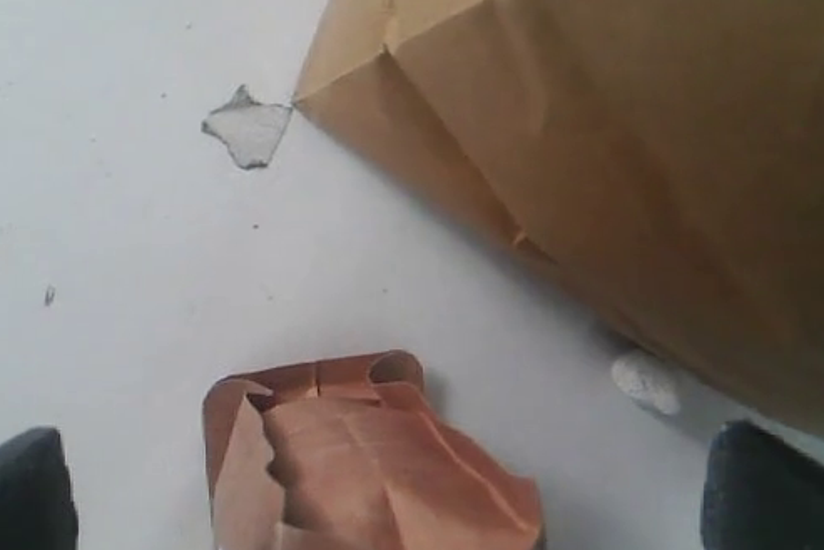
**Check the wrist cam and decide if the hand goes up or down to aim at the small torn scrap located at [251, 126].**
up

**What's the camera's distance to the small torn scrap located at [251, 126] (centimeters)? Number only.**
22.9

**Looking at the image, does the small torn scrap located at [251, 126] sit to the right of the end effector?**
no

